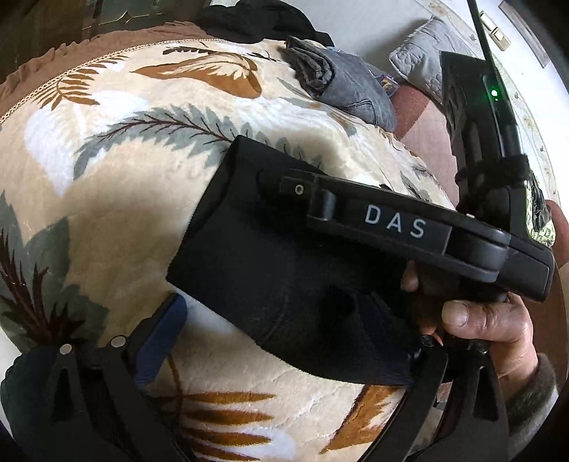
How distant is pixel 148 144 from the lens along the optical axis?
12.8 cm

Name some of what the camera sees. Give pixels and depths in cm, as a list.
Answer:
- black pants (284, 270): 12.8 cm
- bed (106, 199): 10.3 cm

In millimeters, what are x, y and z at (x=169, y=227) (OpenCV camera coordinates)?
(-60, -2, 116)

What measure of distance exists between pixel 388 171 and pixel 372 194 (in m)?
0.291

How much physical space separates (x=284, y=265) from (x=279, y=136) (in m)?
0.130

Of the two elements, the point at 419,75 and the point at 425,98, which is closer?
the point at 419,75

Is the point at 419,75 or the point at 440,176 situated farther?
the point at 440,176

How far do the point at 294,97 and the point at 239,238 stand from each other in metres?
0.256

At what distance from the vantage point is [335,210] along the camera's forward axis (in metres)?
0.077

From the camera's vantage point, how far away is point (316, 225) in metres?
0.080

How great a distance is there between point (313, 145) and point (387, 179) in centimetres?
14.4

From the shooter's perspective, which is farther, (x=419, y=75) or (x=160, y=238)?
(x=419, y=75)

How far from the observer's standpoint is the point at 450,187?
0.505m

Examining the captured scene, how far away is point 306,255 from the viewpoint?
136 millimetres

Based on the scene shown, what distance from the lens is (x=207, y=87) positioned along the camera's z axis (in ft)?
0.580

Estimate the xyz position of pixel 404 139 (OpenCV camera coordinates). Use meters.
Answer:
(0.373, -0.264, 0.499)

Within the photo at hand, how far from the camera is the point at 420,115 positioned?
0.443m

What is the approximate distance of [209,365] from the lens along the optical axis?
0.317 ft
